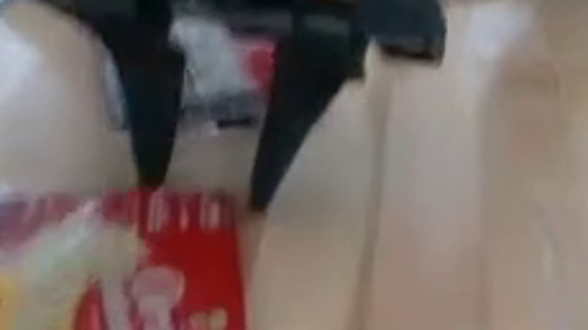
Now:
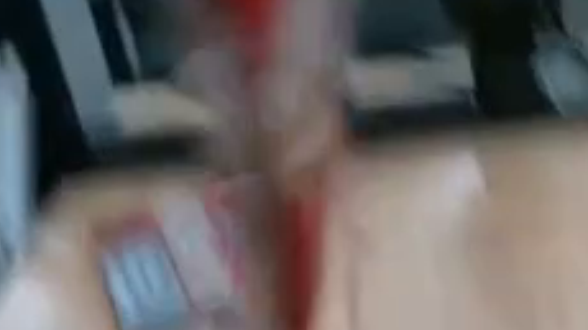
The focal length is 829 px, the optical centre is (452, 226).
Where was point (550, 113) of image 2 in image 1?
out of view
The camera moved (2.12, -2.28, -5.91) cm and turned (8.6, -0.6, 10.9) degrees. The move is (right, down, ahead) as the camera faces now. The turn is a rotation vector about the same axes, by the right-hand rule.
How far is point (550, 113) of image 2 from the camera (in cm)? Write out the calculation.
In image 1: out of view, so can't triangulate
Estimated depth ≈ 65.8 cm
